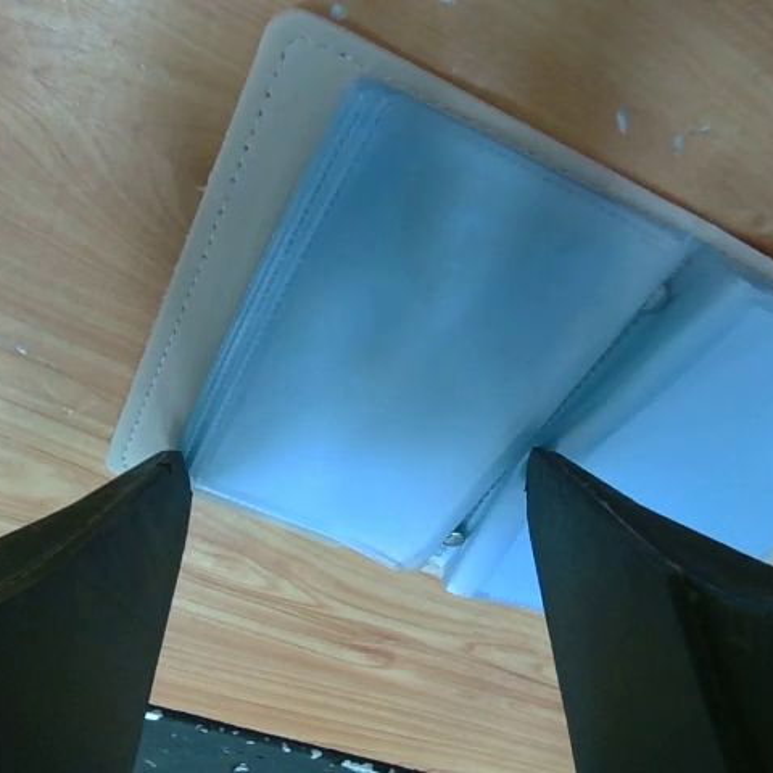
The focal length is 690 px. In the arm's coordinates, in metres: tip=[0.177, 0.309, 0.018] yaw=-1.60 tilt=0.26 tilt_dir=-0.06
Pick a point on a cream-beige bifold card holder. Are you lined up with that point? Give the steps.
Cream-beige bifold card holder: at (450, 306)
Spot straight below the gripper: (327, 466)
Gap right in the image ≈ 0.024 m
Gap up in the image ≈ 0.040 m
Image right, in the arm's axes = (cos(yaw), sin(yaw)) = (cos(-1.60), sin(-1.60)) = (-0.029, -1.000)
Image up, in the arm's axes = (-sin(yaw), cos(yaw)) = (1.000, -0.029)
Move = gap right × image right + gap up × image up = 0.024 × (-0.029, -1.000) + 0.040 × (1.000, -0.029) = (0.039, -0.025) m
Target = tip + move = (0.177, 0.309) + (0.039, -0.025) = (0.216, 0.284) m
Length of the move = √(0.039² + (-0.025)²) = 0.046 m
Lined up (within 0.02 m)? 0.046 ≥ 0.02, so no
